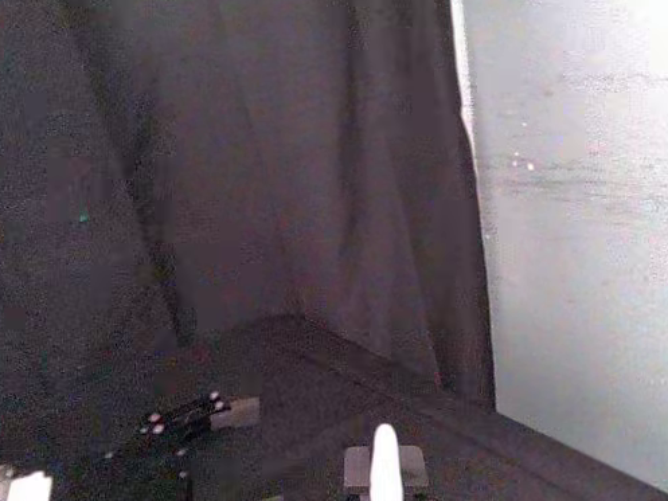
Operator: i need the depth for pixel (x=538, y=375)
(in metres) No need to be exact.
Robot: Estimated at 0.85 metres.
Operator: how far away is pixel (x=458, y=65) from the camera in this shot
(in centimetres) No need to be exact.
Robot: Somewhere near 79 centimetres.
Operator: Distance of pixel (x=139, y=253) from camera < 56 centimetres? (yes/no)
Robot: no
